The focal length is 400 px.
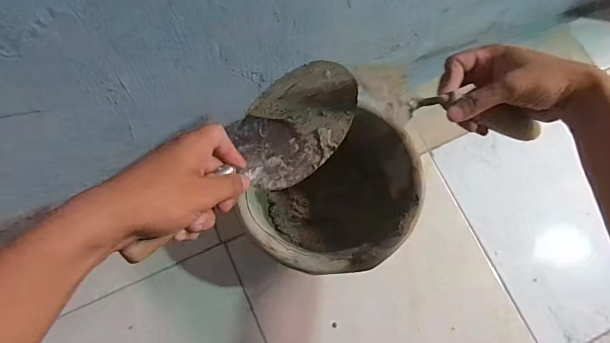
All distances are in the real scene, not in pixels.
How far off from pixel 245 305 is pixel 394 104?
41.3cm

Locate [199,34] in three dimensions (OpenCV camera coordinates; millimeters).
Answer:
(-115, -149, 431)

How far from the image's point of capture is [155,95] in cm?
49.6

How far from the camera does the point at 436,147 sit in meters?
0.733

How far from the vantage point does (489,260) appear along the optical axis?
68.3cm

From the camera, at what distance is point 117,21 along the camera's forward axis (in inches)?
14.36

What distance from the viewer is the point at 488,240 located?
691 millimetres

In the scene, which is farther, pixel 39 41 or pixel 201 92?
pixel 201 92

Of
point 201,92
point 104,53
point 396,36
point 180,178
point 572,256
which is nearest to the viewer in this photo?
point 180,178

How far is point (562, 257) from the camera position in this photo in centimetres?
67.9

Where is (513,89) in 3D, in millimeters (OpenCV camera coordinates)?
(203, -79, 384)

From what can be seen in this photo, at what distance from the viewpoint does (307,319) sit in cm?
63.7

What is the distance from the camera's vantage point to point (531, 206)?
0.711 metres

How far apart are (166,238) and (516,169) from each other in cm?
65.0

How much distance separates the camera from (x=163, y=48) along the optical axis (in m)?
0.423

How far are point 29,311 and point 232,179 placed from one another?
0.164m

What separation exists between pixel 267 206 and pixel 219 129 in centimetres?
28.2

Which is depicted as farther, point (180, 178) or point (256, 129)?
point (256, 129)

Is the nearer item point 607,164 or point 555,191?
point 607,164

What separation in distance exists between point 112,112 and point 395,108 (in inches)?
13.50

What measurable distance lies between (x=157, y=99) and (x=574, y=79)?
0.462 metres

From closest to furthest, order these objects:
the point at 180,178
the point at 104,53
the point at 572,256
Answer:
the point at 180,178 → the point at 104,53 → the point at 572,256

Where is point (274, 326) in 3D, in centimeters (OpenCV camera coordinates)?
(-4.9, 24.8, 63.2)
